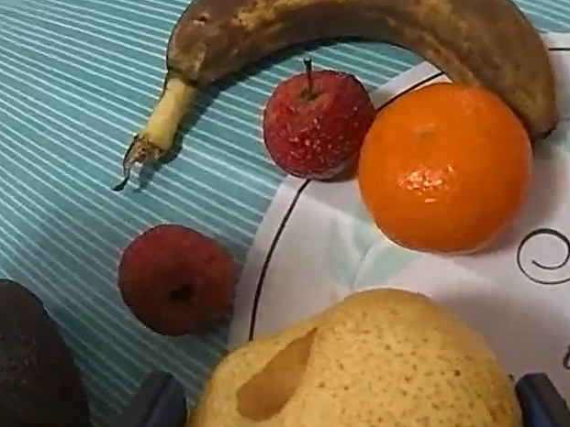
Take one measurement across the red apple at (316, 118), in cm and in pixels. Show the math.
Physical size ~ 3.3 cm
Endpoints: (293, 174), (337, 70)
Size in the image = sqrt((337 - 293)**2 + (174 - 70)**2) = 113 px
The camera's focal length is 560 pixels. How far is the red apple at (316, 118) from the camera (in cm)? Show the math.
Depth = focal length * physical size / size in the image = 560 * 3.3 / 113 = 16.4 cm
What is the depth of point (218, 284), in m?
0.15
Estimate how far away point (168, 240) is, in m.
0.15
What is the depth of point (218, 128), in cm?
18.9
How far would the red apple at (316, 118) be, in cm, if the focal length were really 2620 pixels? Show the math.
Depth = focal length * physical size / size in the image = 2620 * 3.3 / 113 = 76.5 cm
